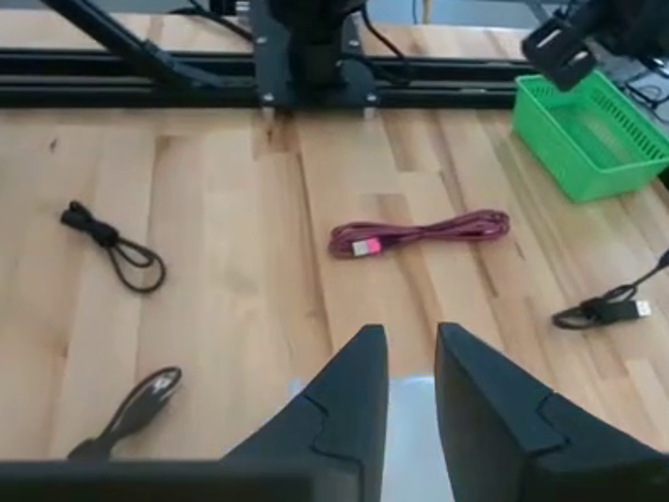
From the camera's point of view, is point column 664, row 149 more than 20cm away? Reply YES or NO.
YES

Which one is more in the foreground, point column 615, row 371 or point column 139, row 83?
point column 615, row 371

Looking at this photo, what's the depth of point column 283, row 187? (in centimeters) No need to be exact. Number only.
51

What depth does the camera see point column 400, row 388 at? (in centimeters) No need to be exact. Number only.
39

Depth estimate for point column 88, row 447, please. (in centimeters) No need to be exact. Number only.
33

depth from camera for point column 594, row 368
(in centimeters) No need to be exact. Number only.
42

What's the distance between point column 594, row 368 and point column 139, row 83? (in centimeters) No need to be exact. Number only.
50

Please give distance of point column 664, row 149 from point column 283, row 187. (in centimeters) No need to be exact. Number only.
38

